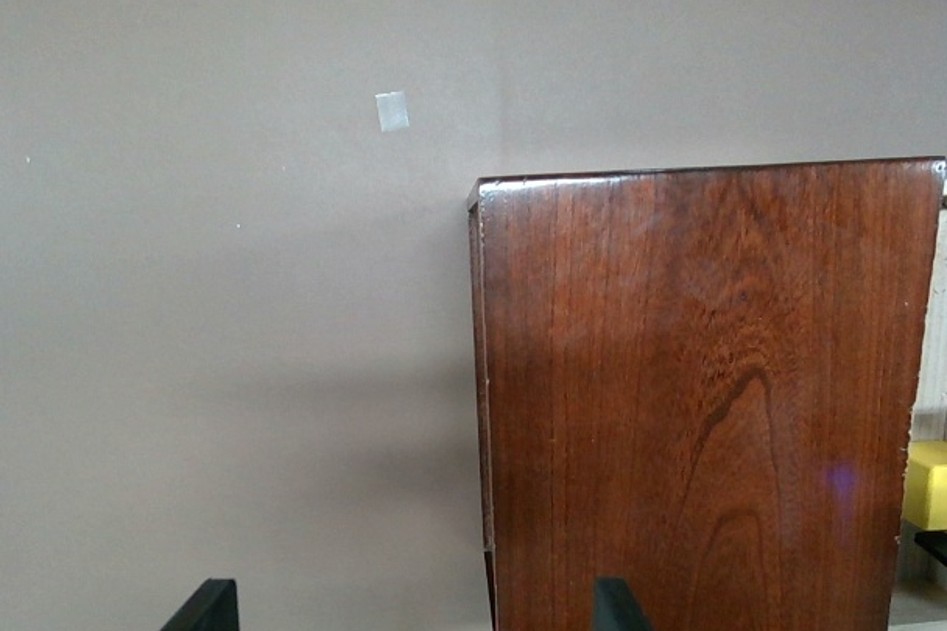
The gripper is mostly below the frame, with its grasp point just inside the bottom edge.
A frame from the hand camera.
**Tell me whether the box @ (698, 430) is above or below the gripper axis in the wrist view, and how far. Give it in mm. A rough figure will do.**
Up: 11 mm.

**The box @ (698, 430) — how far ahead of the fingertips along the approach axis, in mm? A rough figure will do.**
195 mm.

**Need to know: does aligning with the box @ (698, 430) require a leftward move of the jaws?**
Nope.

